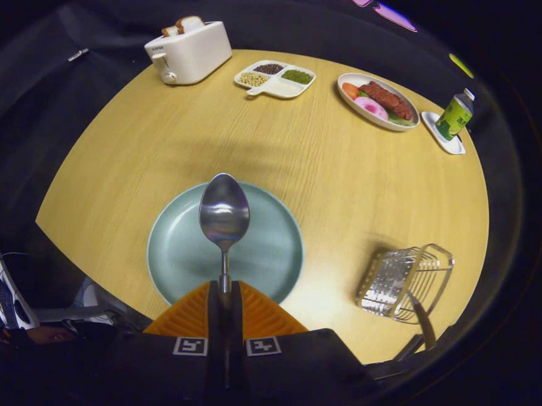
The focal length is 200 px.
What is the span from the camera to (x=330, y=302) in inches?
9.40

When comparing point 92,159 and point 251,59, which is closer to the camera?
point 92,159

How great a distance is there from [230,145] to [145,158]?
16.5 centimetres

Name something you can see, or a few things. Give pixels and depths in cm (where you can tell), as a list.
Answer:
- tabletop [321,160]: 31.4 cm
- wire cutlery holder [405,281]
- spoon [225,213]: 15.1 cm
- empty plate [178,252]: 25.0 cm

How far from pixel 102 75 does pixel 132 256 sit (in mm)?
957

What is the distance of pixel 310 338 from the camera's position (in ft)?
0.221

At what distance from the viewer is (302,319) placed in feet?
0.755

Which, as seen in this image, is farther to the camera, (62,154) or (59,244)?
(62,154)

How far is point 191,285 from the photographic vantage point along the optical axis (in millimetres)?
235

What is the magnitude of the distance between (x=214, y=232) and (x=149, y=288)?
19.9cm

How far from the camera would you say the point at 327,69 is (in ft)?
1.426

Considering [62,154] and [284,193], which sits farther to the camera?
[62,154]

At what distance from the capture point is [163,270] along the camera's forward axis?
0.232 m

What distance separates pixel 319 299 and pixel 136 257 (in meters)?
0.279

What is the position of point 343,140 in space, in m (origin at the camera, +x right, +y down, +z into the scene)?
(0.133, -0.123, 0.329)

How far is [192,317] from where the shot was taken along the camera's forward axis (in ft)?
0.279

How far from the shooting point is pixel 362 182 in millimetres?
301

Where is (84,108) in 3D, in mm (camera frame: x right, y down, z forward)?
(-764, -493, 496)
